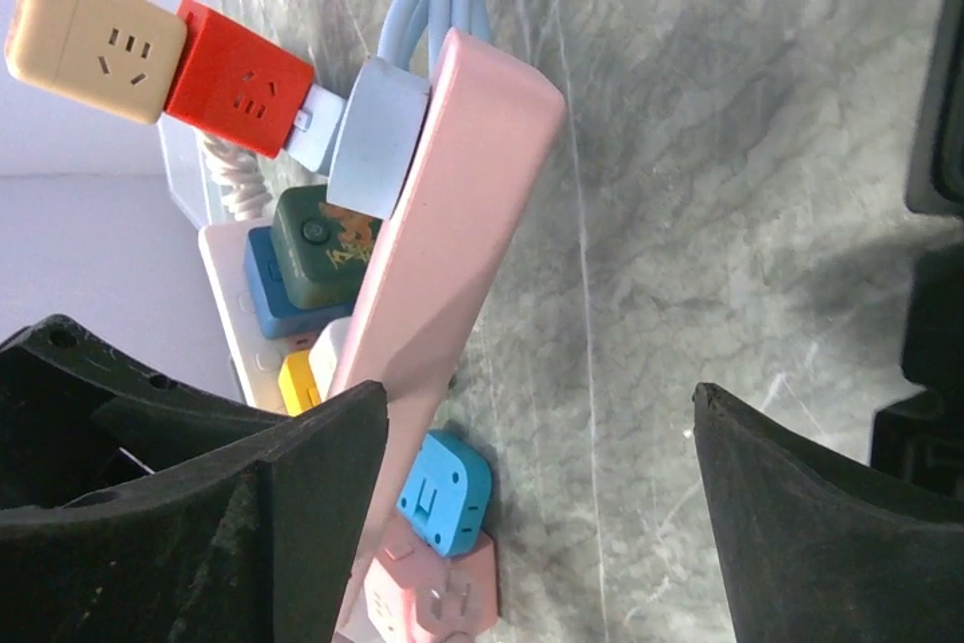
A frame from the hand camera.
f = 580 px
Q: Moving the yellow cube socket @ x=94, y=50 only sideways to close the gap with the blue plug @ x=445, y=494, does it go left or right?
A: Right.
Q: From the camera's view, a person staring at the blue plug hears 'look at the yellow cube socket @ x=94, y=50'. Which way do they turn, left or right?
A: Left.
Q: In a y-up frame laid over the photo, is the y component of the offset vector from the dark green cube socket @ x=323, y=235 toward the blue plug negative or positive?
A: Negative.
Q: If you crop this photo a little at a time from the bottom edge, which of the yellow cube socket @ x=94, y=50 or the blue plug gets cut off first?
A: The blue plug.
